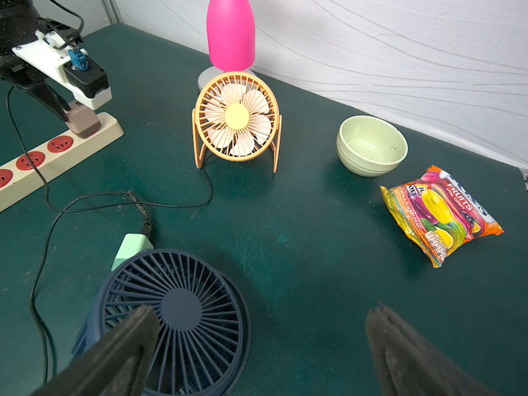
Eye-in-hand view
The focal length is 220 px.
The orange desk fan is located 12 inches from the end effector's fingertips.
